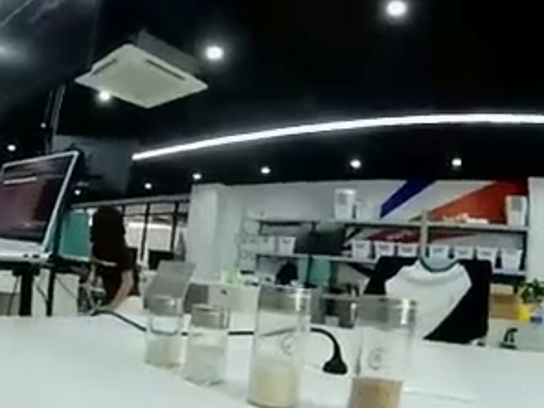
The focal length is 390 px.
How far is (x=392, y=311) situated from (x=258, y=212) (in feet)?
19.498

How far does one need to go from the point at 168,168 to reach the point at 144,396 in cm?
599.2

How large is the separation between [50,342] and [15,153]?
5747 mm

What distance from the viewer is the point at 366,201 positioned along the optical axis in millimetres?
5759

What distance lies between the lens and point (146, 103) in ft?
12.419

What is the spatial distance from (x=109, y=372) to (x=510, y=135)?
208.72 inches

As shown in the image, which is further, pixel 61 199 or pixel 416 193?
pixel 416 193

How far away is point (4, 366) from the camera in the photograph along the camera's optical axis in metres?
0.317

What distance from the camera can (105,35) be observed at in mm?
3124

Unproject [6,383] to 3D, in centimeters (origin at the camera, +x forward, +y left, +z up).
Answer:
(27.2, 24.7, -16.1)

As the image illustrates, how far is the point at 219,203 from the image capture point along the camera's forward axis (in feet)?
20.706

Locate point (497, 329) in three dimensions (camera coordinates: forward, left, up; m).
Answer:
(2.228, -1.565, -0.777)

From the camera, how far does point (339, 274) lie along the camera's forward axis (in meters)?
5.575

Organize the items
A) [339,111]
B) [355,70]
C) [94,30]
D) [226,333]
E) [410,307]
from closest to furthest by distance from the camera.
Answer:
[410,307] → [226,333] → [94,30] → [355,70] → [339,111]

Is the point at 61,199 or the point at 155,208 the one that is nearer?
the point at 61,199

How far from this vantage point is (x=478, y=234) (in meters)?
4.588

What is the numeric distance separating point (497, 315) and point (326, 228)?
2.021 m

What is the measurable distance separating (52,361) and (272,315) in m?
0.272

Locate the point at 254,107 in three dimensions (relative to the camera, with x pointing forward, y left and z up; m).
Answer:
(4.615, 0.190, 1.174)

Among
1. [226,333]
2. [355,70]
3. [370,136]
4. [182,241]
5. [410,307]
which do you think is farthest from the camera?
[182,241]

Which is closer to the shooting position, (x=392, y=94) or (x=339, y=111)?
(x=392, y=94)

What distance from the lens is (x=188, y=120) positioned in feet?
16.457

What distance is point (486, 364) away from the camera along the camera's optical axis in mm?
642
